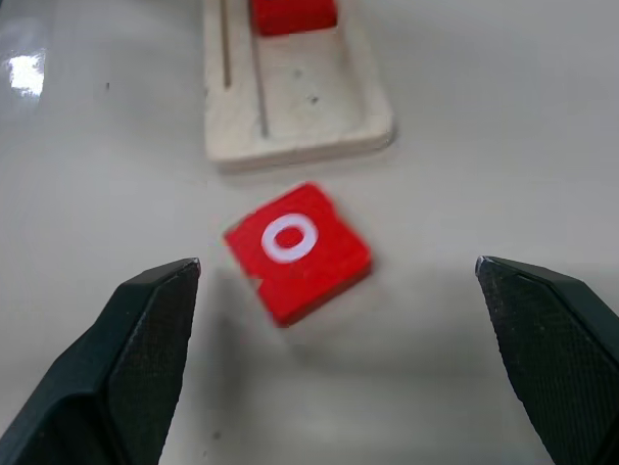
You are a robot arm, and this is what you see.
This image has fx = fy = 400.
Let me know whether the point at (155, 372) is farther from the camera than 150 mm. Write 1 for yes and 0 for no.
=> 0
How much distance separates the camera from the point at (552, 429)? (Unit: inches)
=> 2.9 in
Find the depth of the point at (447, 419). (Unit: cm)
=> 9.3 cm
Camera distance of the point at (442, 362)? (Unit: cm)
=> 10.0 cm
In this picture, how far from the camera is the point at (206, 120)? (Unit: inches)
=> 5.4 in
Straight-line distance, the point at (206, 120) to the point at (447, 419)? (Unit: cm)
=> 11.5 cm
